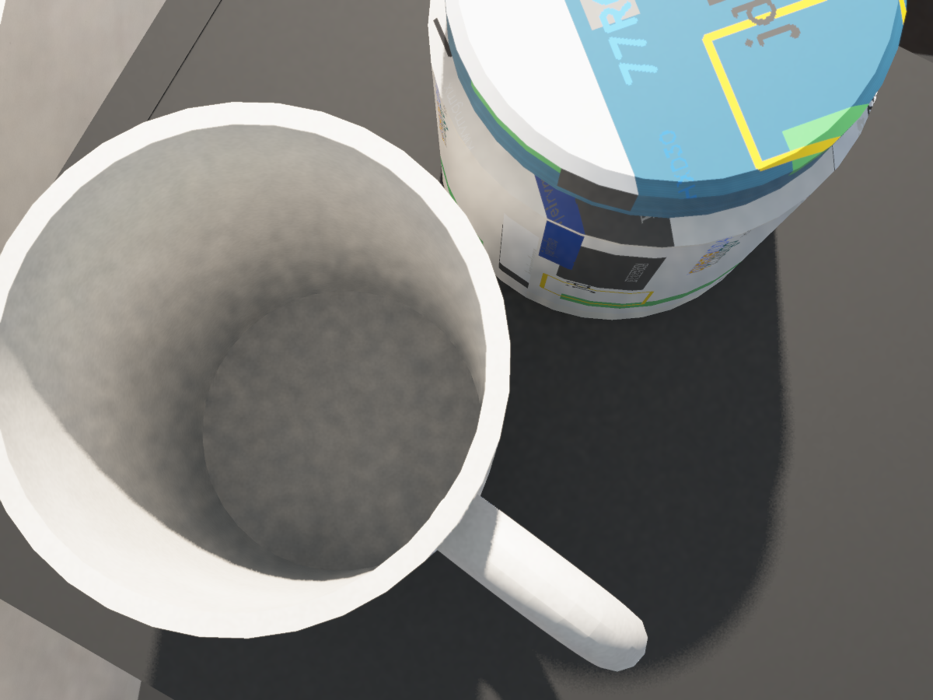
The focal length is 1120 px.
Let me know whether the mug at pixel 265,383 is farther from the camera than 20 centimetres.
=> yes
How much distance separates the camera from the spot at pixel 737,310 in cm?
=> 25.9
Tell me the distance between the camera and the spot at pixel 780,530. Give it in cm.
=> 25.2
Compared to the spot at pixel 53,443, how much farther from the lens is the spot at pixel 288,100 in cm?
=> 10.9
Depth to the spot at pixel 61,258, please. Give it in cm.
=> 15.5
